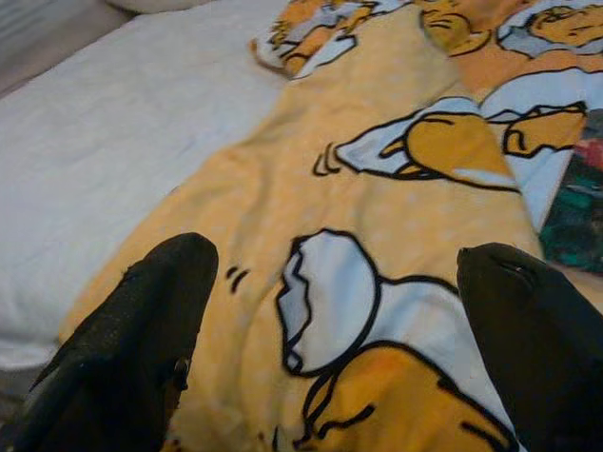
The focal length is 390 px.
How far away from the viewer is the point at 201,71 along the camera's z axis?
0.789 metres

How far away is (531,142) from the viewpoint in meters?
0.364

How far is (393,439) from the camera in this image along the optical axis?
0.847ft

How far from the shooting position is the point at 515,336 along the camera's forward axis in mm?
76

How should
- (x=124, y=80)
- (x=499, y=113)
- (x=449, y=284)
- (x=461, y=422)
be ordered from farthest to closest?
(x=124, y=80) → (x=499, y=113) → (x=449, y=284) → (x=461, y=422)

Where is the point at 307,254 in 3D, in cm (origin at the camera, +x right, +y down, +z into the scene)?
(0.5, 2.4, 32.7)

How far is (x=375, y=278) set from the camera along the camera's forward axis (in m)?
0.296

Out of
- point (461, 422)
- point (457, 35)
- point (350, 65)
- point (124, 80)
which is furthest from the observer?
point (124, 80)

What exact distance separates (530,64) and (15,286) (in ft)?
2.241

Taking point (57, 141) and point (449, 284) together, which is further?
point (57, 141)

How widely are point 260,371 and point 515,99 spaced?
15.07 inches

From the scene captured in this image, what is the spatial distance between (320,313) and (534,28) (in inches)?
20.47

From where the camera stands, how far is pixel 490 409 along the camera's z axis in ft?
0.734

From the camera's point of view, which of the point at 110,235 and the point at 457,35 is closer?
the point at 110,235

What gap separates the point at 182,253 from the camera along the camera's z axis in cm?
8.8

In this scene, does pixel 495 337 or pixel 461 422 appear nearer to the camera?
pixel 495 337

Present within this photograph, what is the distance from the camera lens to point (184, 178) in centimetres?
50.9

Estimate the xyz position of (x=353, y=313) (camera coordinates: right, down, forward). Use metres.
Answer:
(0.039, 0.066, 0.289)

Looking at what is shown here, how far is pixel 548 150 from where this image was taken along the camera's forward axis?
0.352 meters

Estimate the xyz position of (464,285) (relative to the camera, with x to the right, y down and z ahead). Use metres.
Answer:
(0.043, 0.016, 0.100)

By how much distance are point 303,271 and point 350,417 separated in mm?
113

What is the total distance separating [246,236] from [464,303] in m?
0.279

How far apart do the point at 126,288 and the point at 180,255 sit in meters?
0.016
